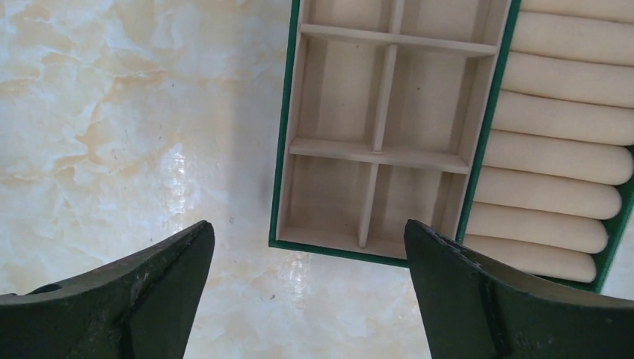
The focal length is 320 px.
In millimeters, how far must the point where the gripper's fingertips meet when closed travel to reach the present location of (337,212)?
26

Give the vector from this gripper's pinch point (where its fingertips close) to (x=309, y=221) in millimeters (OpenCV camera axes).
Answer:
(0, 1, 23)

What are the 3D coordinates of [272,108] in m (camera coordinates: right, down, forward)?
(-0.023, -0.037, 0.165)

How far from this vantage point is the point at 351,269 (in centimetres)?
18.1

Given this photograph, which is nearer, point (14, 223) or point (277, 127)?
point (277, 127)

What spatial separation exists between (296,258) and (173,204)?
0.249ft

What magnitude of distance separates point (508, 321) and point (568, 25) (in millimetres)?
143

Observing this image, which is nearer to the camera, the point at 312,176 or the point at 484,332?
the point at 484,332

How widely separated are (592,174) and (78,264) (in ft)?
0.924

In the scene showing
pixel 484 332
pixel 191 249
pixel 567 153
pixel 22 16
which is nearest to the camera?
pixel 484 332

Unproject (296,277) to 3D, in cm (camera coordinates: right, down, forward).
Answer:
(-1.2, 5.5, 18.5)

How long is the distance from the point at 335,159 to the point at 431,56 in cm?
6.7

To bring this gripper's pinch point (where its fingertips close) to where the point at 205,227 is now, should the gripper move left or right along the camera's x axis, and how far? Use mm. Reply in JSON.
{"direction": "left", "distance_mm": 43}

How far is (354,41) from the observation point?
15.2 centimetres

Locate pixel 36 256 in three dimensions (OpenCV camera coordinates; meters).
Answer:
(-0.176, 0.047, 0.200)

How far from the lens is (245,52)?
0.160 metres

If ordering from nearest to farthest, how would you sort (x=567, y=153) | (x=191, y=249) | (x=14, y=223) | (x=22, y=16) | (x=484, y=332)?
(x=484, y=332)
(x=191, y=249)
(x=567, y=153)
(x=22, y=16)
(x=14, y=223)

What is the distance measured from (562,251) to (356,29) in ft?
0.467

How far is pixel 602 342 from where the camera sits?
0.051 metres

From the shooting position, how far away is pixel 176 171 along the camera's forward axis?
0.178 meters

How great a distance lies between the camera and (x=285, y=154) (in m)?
0.147

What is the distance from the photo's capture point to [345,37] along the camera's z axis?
147mm

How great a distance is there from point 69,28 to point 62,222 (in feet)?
0.362

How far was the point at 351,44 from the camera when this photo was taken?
0.505 ft

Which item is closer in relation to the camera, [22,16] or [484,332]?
[484,332]

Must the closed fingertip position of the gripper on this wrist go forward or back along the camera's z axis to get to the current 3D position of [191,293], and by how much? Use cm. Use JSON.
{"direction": "back", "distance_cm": 2.9}

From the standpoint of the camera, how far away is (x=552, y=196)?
146mm
